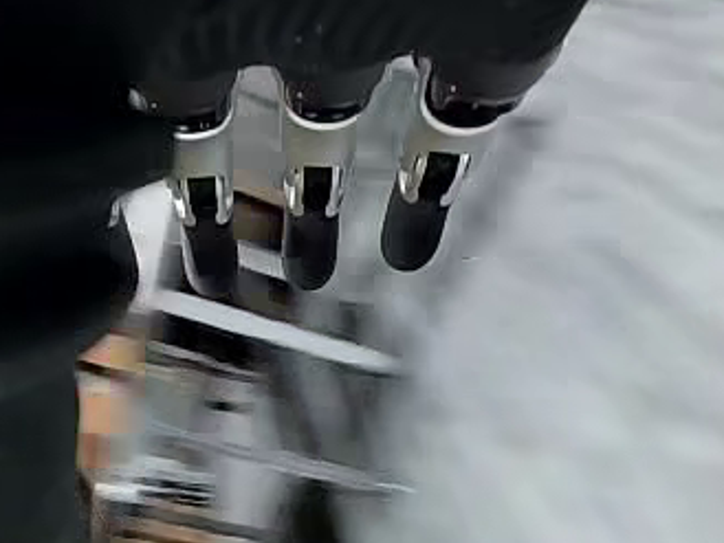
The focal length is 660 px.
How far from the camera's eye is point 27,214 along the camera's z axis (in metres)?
0.05

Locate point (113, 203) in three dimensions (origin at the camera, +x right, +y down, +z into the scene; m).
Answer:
(-0.023, -0.006, 0.060)

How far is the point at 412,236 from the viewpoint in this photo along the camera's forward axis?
166mm

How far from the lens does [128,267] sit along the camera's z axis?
0.214ft

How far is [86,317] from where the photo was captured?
0.06 metres

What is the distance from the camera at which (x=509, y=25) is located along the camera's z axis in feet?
0.25

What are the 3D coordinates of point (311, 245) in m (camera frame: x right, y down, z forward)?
(-0.013, -0.006, 0.168)

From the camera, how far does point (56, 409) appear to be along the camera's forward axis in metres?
0.07

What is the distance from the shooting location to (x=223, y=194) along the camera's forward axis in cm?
14.1

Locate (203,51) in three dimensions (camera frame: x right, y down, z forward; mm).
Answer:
(-15, -21, 66)

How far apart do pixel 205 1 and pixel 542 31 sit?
37 mm

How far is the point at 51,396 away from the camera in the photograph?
0.219 ft

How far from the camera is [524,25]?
3.04 inches
